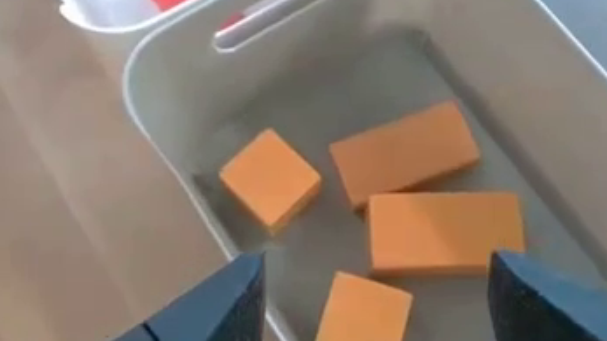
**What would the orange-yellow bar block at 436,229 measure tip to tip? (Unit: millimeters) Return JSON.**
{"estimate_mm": 60}

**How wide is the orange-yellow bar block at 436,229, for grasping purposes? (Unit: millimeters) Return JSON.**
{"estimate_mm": 32}

